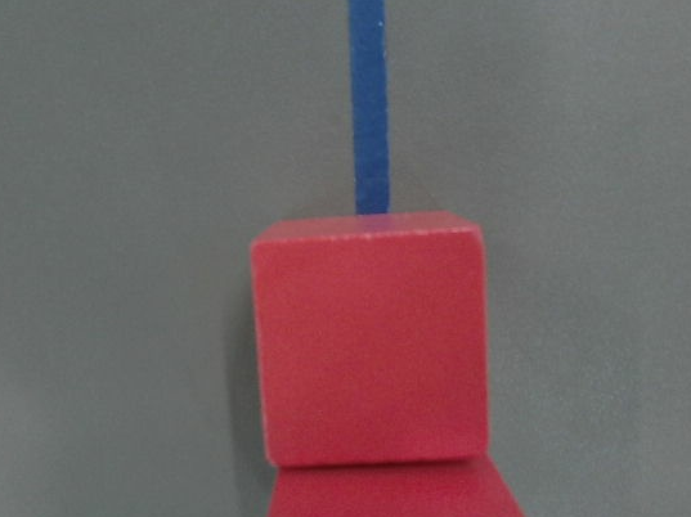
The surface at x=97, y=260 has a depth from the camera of 17 cm.
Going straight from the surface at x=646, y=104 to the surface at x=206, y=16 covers 12 cm.
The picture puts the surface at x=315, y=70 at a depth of 17 cm.
